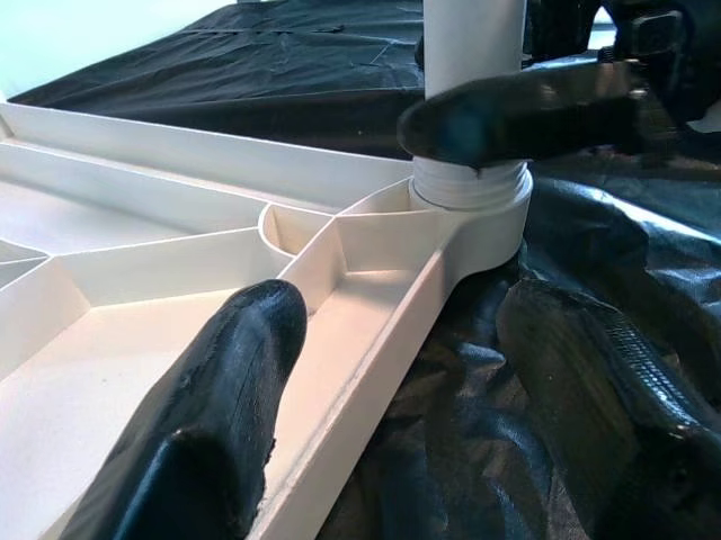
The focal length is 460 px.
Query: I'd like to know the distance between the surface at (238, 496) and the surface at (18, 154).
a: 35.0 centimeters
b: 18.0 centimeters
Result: a
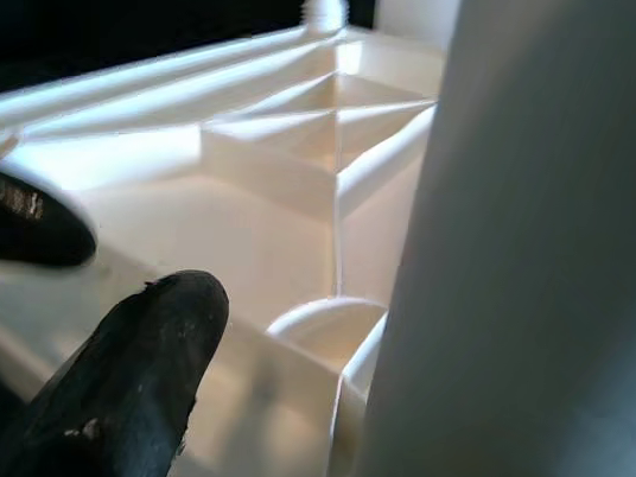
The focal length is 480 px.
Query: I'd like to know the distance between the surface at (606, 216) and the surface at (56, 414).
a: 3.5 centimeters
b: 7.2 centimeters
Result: b
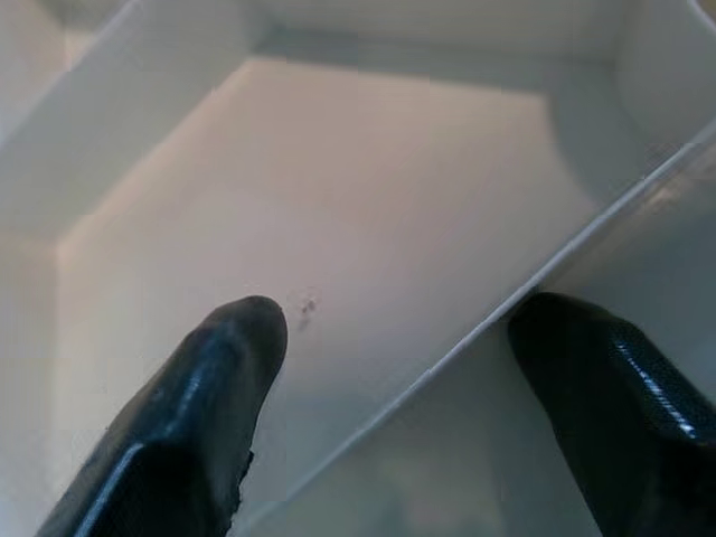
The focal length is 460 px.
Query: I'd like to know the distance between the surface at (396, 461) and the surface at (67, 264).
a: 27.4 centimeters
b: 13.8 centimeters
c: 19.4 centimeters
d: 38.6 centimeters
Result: b
